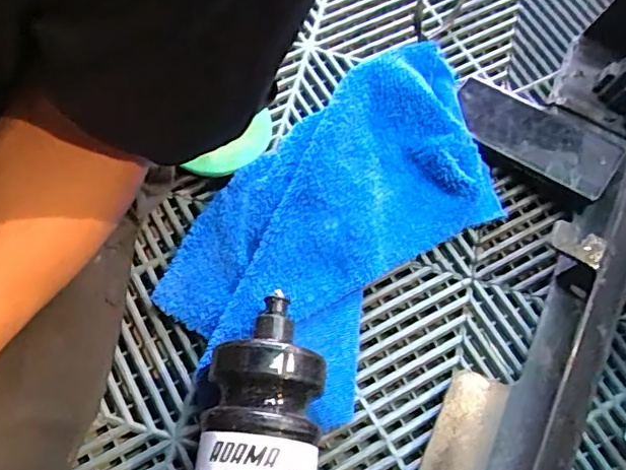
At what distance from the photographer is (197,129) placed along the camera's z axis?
10.86 inches

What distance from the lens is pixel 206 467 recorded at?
1.113 feet

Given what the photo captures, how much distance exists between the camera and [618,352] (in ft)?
1.600

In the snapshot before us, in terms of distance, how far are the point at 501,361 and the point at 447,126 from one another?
207 mm

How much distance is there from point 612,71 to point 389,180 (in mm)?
257

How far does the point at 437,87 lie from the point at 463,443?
0.317 m

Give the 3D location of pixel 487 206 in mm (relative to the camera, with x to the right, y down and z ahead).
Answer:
(153, -23, 515)

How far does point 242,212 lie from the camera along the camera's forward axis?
18.43 inches

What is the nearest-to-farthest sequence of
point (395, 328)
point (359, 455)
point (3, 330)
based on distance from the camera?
point (3, 330) → point (359, 455) → point (395, 328)

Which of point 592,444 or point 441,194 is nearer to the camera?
point 592,444

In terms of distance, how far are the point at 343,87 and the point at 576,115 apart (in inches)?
9.17

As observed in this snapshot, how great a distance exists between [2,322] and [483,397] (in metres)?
0.341

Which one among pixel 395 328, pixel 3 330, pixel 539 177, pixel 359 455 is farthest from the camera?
pixel 539 177

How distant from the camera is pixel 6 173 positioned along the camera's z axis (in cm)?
28.9

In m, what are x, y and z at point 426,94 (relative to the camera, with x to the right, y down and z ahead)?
(0.100, -0.123, 0.524)

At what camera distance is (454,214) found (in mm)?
506

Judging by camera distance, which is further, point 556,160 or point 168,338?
point 556,160

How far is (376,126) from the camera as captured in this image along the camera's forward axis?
1.693 feet

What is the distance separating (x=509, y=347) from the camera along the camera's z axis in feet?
1.549

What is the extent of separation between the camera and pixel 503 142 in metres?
0.549

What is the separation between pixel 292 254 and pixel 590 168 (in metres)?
0.286

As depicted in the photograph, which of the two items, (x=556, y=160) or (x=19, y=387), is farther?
(x=556, y=160)

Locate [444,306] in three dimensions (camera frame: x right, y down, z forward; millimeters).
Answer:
(112, 62, 490)
